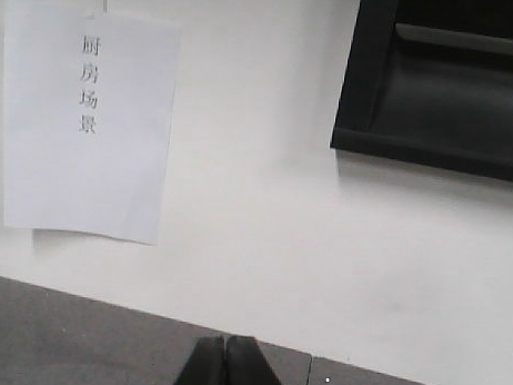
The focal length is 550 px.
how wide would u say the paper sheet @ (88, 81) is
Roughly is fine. Around 20 cm
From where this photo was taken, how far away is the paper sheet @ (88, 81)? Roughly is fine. Around 67 cm
